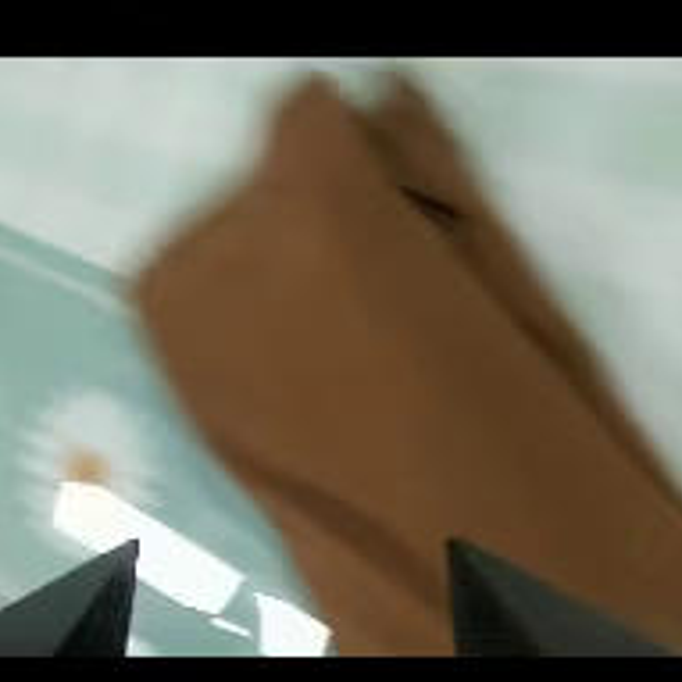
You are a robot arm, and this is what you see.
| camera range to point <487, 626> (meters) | 0.166 |
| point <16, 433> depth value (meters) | 0.511 |
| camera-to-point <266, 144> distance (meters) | 0.396 |
